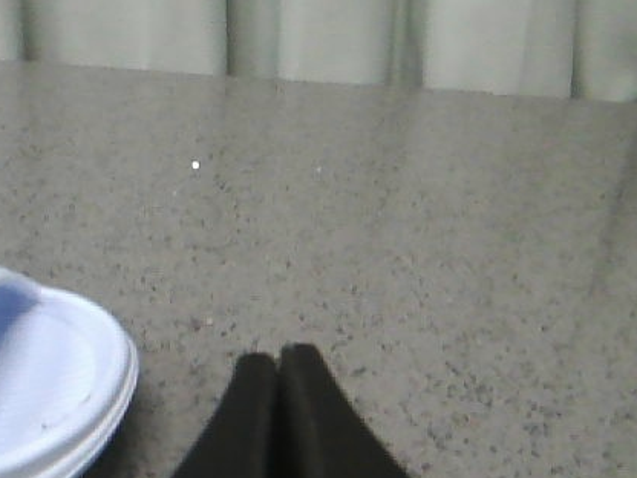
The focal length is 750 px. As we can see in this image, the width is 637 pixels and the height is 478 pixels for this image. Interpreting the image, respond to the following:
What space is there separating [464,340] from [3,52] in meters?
0.475

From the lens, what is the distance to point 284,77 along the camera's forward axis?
0.626m

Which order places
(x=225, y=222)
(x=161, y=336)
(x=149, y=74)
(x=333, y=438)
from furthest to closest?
1. (x=149, y=74)
2. (x=225, y=222)
3. (x=161, y=336)
4. (x=333, y=438)

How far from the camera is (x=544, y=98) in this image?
64.2cm

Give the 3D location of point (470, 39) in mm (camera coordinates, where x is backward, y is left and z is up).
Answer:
(-622, -126, 165)

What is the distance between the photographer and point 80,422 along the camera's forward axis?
198mm

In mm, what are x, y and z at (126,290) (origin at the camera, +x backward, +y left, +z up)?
(-308, 80, -21)

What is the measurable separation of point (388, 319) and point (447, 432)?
6.7cm

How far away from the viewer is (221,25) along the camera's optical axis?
1.980 ft

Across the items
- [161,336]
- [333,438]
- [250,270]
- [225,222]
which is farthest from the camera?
[225,222]

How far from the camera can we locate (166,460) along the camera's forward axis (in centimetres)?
22.7

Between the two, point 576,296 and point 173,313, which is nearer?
point 173,313

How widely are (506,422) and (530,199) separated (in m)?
0.208

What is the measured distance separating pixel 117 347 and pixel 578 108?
0.505m

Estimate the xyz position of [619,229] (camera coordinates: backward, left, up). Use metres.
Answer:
(-0.411, -0.160, 0.006)

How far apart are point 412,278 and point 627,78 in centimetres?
41.6

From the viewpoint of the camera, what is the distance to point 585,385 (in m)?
0.281

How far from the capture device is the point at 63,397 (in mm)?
214

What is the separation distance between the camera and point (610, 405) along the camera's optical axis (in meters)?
0.272

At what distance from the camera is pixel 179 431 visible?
0.780 ft

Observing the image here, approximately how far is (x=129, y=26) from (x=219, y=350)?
1.336 feet

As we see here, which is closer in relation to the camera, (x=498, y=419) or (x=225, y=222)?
(x=498, y=419)

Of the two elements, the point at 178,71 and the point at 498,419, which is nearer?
the point at 498,419
